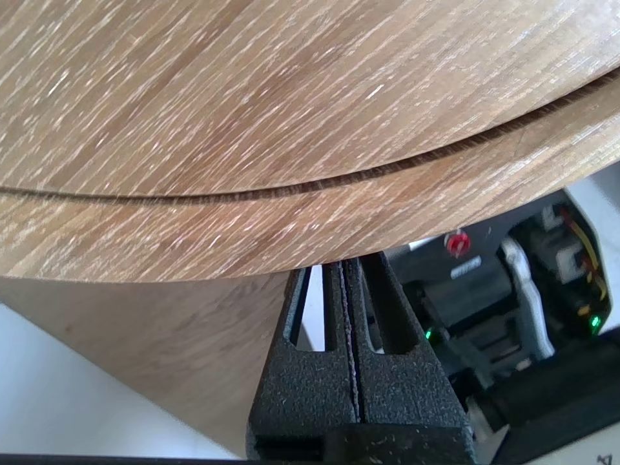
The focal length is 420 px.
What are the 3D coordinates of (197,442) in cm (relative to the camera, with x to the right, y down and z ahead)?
(-30.8, 57.6, 113.2)

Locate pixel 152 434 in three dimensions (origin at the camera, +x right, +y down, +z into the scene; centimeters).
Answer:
(-38.4, 49.1, 100.4)

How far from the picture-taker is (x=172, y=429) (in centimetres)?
108.2

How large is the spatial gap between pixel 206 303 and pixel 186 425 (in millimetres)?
454

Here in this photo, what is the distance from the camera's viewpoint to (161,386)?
1.035 m

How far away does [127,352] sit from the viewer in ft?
3.127

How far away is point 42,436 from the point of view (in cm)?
75.6

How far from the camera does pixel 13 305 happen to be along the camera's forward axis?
830mm

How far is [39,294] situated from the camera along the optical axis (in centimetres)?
82.8

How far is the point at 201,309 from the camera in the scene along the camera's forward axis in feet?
3.022

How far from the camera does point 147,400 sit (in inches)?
41.46

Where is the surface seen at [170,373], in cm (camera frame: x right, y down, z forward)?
(-34.0, 34.5, 101.4)

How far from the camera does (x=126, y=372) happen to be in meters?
0.987
